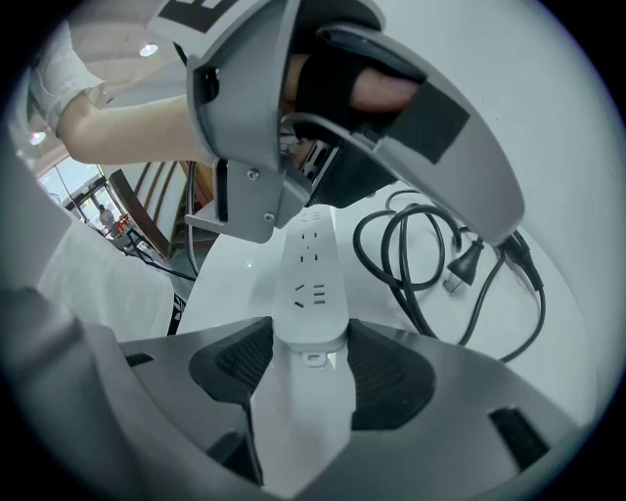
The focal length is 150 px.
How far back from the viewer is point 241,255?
0.642 ft

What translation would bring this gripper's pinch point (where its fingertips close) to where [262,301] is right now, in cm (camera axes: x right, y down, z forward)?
(-4.5, 0.3, 3.5)

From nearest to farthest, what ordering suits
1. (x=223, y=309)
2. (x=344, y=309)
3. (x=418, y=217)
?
(x=344, y=309) → (x=223, y=309) → (x=418, y=217)

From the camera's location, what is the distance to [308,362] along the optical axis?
3.16 inches

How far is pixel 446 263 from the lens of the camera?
133mm

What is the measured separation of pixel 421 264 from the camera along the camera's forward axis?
0.462ft

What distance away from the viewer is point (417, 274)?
135 mm

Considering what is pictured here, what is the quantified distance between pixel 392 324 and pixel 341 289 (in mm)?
71

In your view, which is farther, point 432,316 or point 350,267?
point 350,267

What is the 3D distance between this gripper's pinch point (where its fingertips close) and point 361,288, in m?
0.07

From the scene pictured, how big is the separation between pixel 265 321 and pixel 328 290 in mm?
38

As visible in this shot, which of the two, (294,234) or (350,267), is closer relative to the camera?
(294,234)

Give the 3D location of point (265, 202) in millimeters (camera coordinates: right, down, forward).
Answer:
(-34, -32, 99)

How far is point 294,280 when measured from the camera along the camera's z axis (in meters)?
0.09

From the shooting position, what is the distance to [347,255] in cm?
17.1

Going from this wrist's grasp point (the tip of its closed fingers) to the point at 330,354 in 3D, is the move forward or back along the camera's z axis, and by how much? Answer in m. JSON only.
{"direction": "back", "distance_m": 0.028}

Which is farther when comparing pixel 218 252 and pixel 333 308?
pixel 218 252

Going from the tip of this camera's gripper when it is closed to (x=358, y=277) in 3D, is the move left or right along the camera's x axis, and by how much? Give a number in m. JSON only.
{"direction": "right", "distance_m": 0.054}

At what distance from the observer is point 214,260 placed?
0.20 meters

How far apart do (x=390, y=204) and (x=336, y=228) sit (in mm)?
109

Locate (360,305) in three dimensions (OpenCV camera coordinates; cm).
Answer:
(4.3, 5.3, 12.7)

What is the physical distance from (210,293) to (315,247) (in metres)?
0.15

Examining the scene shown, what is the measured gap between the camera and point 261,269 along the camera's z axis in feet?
0.57

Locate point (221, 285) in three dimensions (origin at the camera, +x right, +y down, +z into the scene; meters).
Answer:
(-0.115, 0.047, 0.165)

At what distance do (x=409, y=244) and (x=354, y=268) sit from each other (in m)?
0.08

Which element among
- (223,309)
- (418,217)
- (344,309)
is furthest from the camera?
(418,217)

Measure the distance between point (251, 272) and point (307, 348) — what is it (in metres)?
0.13
